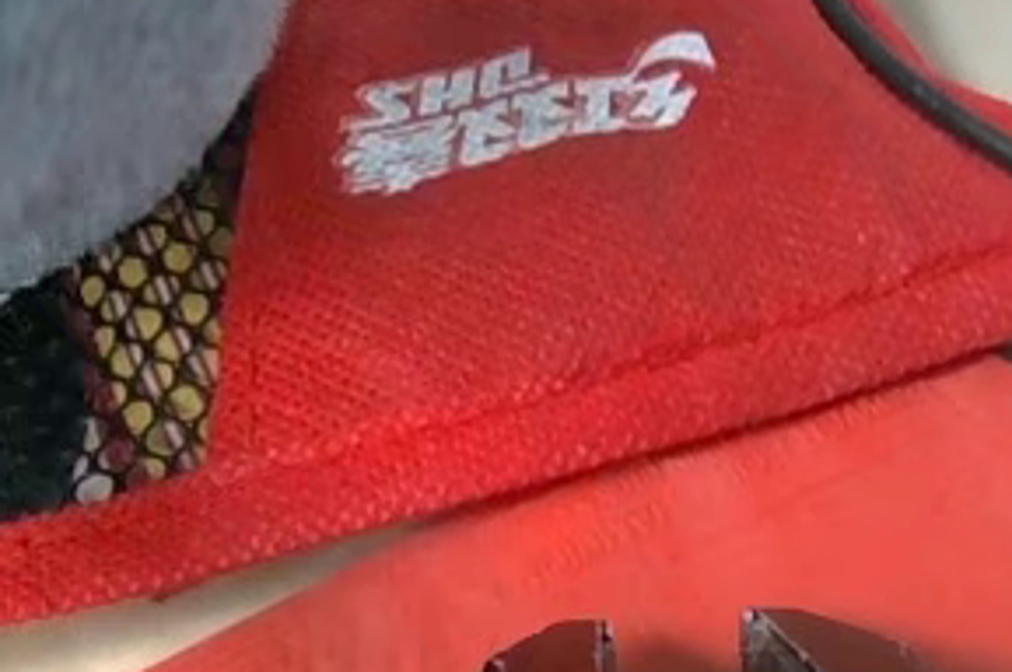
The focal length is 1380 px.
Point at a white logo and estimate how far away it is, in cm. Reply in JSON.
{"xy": [428, 127], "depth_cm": 13.3}
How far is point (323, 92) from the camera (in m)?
0.137
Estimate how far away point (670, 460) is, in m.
0.119
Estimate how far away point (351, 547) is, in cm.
12.3
